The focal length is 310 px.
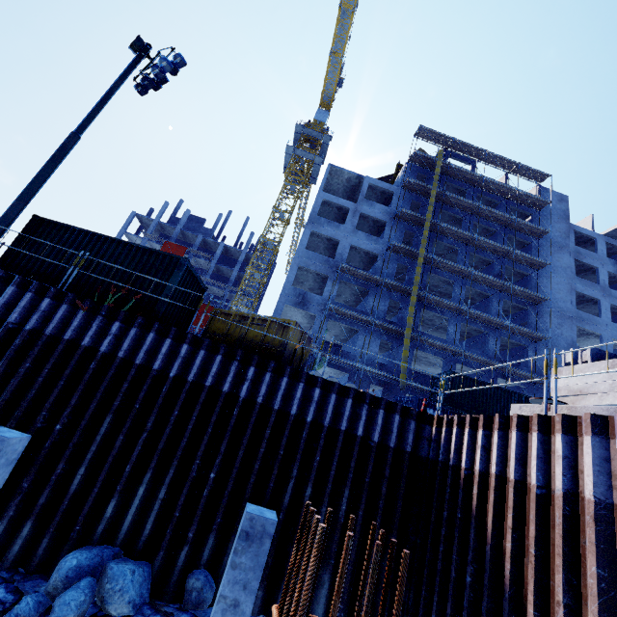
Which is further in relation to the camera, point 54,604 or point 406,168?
point 406,168

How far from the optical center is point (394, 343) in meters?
27.0

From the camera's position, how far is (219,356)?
8.86 m

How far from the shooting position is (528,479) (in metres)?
5.78

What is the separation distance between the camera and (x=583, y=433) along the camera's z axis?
5.03 meters

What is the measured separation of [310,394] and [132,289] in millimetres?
6842

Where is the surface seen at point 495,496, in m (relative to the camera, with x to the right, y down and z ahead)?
(3.76, 3.80, 6.22)

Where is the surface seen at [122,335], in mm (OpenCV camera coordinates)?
(-5273, 753, 8766)

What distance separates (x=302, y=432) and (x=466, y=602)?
15.5ft

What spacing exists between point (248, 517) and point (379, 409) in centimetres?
480

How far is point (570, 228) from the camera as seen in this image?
35.1m

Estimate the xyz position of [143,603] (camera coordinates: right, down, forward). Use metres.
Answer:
(-3.42, 6.11, 6.38)

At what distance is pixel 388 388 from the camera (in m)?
25.6

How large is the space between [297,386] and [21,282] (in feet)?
27.3

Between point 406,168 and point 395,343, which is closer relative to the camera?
point 395,343

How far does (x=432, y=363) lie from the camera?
3098cm

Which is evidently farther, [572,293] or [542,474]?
[572,293]

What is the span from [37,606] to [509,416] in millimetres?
10087

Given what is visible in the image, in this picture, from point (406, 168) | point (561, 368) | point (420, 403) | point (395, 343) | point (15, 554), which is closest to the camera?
point (15, 554)

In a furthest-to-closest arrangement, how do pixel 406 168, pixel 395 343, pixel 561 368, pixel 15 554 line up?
pixel 406 168, pixel 395 343, pixel 561 368, pixel 15 554

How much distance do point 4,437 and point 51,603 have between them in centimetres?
364

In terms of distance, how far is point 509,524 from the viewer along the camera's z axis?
5.69m

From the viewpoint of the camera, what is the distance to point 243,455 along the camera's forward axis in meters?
8.15
